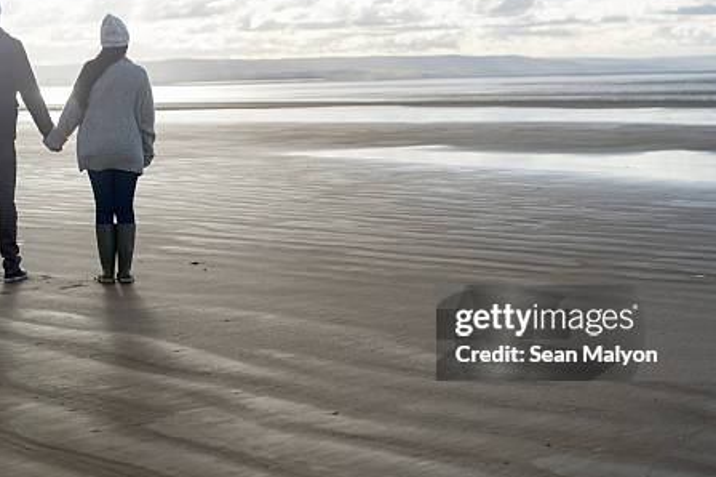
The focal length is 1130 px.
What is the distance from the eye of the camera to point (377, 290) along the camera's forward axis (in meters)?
6.65

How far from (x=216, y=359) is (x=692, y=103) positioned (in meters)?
38.3

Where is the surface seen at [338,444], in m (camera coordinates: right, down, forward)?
(-0.07, 0.68, 3.76)

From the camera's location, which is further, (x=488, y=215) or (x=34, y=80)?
(x=488, y=215)

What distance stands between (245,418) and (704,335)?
248 centimetres

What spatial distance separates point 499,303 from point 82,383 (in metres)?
2.57

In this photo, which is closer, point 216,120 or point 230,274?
point 230,274

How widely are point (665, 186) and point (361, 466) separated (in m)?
10.1

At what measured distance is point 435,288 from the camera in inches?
264

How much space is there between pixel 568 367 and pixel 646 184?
8787 millimetres

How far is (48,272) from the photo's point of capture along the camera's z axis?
7.35m

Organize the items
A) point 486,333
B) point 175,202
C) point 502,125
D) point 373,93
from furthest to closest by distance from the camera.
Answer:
point 373,93 → point 502,125 → point 175,202 → point 486,333

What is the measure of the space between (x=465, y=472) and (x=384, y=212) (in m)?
7.18

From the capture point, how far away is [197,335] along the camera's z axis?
545 centimetres

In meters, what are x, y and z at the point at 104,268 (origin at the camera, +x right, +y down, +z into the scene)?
(-1.55, 0.18, 6.94)

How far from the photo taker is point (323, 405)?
167 inches

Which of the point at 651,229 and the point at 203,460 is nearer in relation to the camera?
the point at 203,460

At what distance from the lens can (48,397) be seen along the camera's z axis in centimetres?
435

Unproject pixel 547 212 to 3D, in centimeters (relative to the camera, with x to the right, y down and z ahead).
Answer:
(175, -24, 1047)

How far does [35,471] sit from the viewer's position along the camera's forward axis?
3499mm

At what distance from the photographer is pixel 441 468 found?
11.6ft

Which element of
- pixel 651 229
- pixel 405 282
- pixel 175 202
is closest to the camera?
pixel 405 282

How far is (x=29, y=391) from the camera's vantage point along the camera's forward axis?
444 cm
